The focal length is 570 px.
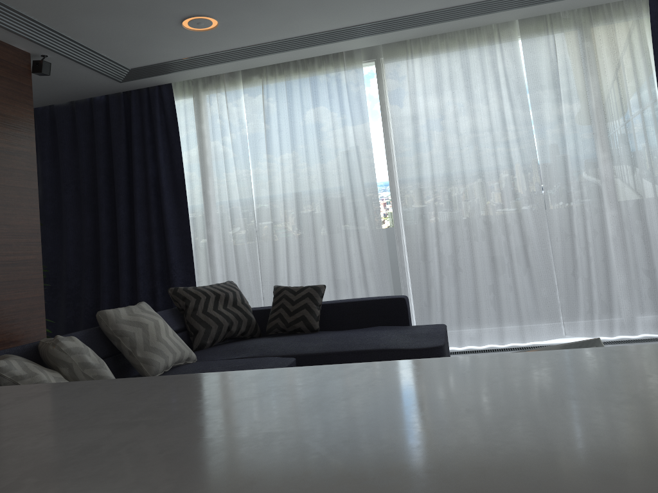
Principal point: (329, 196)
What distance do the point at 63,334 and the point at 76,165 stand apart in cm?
158

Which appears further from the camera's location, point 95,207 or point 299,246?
point 95,207

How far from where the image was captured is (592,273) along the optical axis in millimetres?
4338

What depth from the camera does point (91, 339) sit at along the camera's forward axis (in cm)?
294

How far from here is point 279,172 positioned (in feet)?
16.5

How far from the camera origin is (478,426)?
0.33 m

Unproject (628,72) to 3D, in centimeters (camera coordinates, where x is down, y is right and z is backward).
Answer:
(-96, 233, -441)

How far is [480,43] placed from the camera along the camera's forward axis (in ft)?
15.2

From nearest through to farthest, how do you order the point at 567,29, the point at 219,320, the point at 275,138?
1. the point at 219,320
2. the point at 567,29
3. the point at 275,138

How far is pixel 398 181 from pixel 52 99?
10.8 feet

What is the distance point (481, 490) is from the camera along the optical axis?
0.81ft

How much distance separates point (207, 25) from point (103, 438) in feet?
12.9

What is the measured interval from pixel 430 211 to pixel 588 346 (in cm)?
390

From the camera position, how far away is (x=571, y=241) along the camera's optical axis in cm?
434

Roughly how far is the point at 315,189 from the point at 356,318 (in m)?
1.29

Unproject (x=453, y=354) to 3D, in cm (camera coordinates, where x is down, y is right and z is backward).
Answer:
(120, 94, -430)

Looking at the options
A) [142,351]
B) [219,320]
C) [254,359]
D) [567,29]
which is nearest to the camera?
[142,351]

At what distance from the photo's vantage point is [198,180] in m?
5.20

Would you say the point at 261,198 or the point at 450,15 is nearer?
the point at 450,15

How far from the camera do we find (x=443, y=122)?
182 inches

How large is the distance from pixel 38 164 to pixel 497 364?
5.77 m

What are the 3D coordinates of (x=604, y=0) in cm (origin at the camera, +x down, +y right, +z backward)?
(-149, 211, -434)

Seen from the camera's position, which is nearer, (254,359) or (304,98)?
(254,359)
